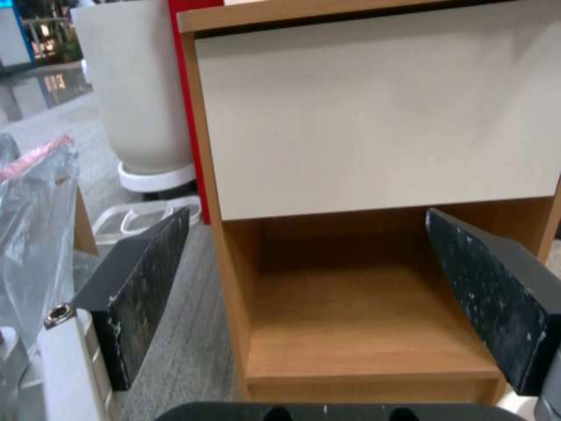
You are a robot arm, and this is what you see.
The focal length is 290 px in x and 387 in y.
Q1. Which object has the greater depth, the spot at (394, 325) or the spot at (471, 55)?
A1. the spot at (394, 325)

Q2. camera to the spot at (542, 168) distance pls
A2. approximately 28.7 centimeters

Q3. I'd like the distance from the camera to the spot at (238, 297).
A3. approximately 41.1 centimeters

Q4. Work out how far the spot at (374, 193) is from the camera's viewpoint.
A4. approximately 30.7 centimeters

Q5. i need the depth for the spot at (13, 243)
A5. approximately 45.3 centimeters

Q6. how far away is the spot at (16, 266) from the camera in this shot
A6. approximately 43.6 centimeters

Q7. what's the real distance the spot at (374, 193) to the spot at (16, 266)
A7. approximately 53.2 centimeters

